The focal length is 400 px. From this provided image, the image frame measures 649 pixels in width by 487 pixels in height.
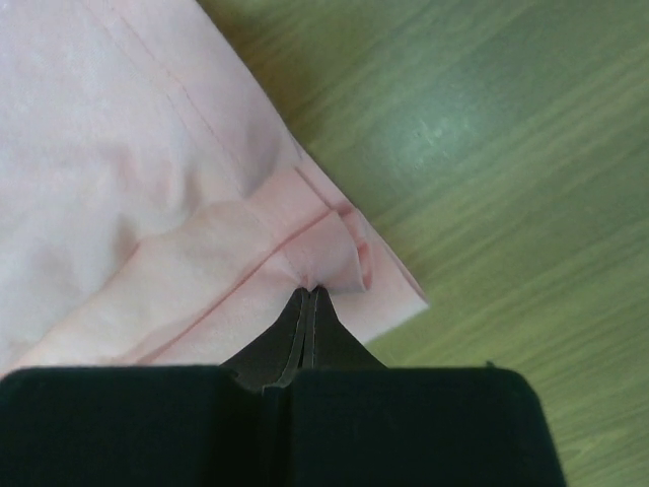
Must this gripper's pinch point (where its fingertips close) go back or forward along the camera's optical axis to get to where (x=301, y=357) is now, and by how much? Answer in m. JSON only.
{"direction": "back", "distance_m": 0.064}

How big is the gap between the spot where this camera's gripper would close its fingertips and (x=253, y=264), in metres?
0.03

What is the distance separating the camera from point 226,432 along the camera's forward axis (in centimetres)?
4.0

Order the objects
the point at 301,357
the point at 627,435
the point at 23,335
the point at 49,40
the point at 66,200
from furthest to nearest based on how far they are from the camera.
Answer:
the point at 627,435
the point at 23,335
the point at 66,200
the point at 49,40
the point at 301,357

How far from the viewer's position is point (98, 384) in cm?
3.4

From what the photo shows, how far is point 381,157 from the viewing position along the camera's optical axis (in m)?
0.14

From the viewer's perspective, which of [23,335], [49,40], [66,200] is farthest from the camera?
[23,335]

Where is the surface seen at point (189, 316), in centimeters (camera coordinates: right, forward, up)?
(-6.1, 17.6, -3.1)

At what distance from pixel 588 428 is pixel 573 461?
0.03m

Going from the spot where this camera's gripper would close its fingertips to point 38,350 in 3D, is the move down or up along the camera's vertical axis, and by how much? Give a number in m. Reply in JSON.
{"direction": "down", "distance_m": 0.028}

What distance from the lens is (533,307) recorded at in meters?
0.18

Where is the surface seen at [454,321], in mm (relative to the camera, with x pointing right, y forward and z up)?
(59, 183, -35)

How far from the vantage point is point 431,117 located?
0.456 feet

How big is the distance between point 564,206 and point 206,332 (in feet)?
0.53

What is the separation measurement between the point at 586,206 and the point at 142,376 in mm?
174

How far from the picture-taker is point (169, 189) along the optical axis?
140 millimetres

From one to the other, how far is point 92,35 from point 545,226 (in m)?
0.18

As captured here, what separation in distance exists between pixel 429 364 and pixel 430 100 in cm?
12.4

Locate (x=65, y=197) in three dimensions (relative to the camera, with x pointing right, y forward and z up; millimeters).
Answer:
(-95, 143, 18)

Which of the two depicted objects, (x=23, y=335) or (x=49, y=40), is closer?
(x=49, y=40)

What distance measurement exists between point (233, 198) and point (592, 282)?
0.16 meters

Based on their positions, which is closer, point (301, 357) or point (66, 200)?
point (301, 357)

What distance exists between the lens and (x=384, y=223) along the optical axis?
15.8 centimetres

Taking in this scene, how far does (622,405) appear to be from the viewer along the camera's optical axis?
0.22 metres

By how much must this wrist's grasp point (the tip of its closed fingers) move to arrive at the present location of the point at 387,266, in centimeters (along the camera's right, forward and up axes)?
(3.1, 1.6, 1.1)

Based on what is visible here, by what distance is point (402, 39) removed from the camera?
127 mm

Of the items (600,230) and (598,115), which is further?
(600,230)
